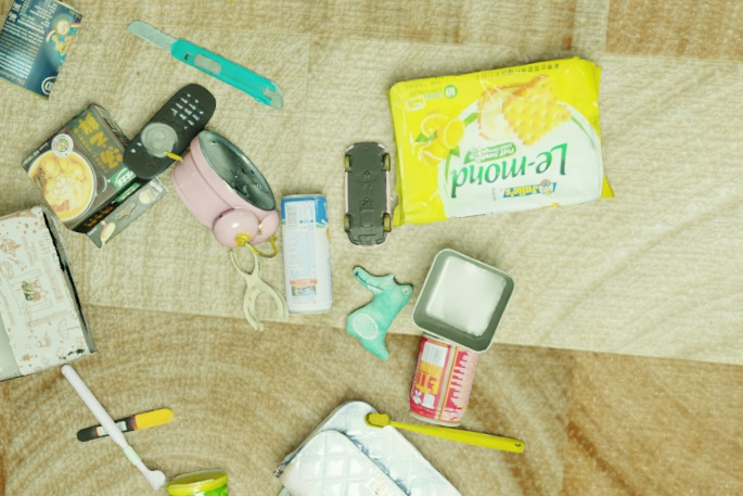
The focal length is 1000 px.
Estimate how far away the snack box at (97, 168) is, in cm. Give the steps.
Edge pixels: (53, 134), (126, 227)
Actual size: about 13.7 cm
Size in the image = sqrt((126 - 53)^2 + (227 - 134)^2) = 118 px
Depth = focal length * actual size / size in the image = 1000 * 13.7 / 118 = 116.1 cm
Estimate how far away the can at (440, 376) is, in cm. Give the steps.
Edge pixels: (451, 343), (432, 422)
Actual size: about 9.2 cm
Size in the image = sqrt((451 - 432)^2 + (422 - 343)^2) = 81 px
Depth = focal length * actual size / size in the image = 1000 * 9.2 / 81 = 113.6 cm
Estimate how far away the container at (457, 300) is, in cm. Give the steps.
Edge pixels: (476, 259), (442, 339)
Actual size: about 9.5 cm
Size in the image = sqrt((476 - 442)^2 + (339 - 259)^2) = 87 px
Depth = focal length * actual size / size in the image = 1000 * 9.5 / 87 = 109.2 cm
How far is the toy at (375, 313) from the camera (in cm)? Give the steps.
Edge pixels: (391, 274), (363, 347)
Actual size: about 9.0 cm
Size in the image = sqrt((391 - 363)^2 + (347 - 274)^2) = 78 px
Depth = focal length * actual size / size in the image = 1000 * 9.0 / 78 = 115.4 cm
